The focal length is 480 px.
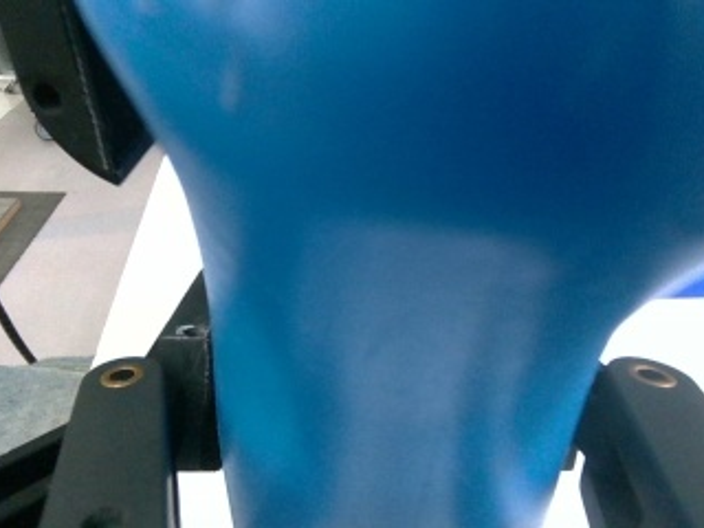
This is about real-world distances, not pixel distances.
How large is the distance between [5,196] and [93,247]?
44.6cm

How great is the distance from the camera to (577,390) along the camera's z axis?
65mm

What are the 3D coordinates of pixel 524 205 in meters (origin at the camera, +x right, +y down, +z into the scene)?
(0.015, -0.005, 0.044)

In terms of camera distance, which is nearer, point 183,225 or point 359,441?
point 359,441

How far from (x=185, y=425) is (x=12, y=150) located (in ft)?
6.686

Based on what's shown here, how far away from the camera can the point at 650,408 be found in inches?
2.71

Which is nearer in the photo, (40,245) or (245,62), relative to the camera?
(245,62)

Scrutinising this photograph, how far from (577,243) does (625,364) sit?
1.70 inches

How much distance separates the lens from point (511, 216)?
4.5 cm

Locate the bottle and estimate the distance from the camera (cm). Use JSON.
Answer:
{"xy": [419, 331], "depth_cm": 5.3}

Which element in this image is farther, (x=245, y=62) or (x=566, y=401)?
(x=566, y=401)

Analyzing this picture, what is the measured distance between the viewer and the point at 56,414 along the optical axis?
308 millimetres

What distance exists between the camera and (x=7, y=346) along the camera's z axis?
3.245 feet

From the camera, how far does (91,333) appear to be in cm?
103.5

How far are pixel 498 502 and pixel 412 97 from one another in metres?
0.062

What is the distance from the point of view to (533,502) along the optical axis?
77mm

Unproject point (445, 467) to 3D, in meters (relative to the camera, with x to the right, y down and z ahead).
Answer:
(0.013, 0.028, 0.066)

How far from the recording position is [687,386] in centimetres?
7.5
